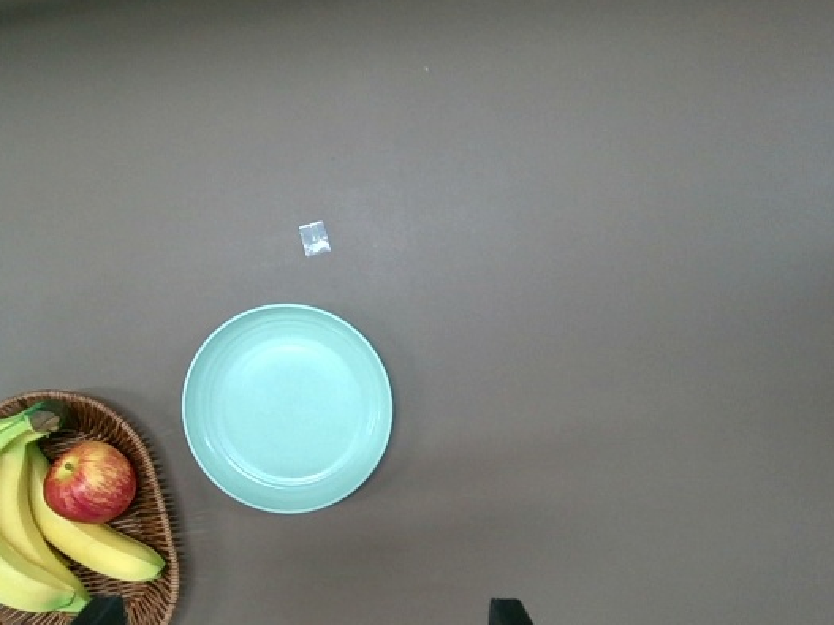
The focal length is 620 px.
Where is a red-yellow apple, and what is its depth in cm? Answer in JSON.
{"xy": [92, 481], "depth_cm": 54.7}
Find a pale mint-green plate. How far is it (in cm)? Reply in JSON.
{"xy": [285, 396], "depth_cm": 59.3}
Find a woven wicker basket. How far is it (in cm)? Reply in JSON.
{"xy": [92, 420], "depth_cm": 58.8}
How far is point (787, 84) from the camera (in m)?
0.549
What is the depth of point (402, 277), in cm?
58.2
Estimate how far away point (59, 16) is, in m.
0.584
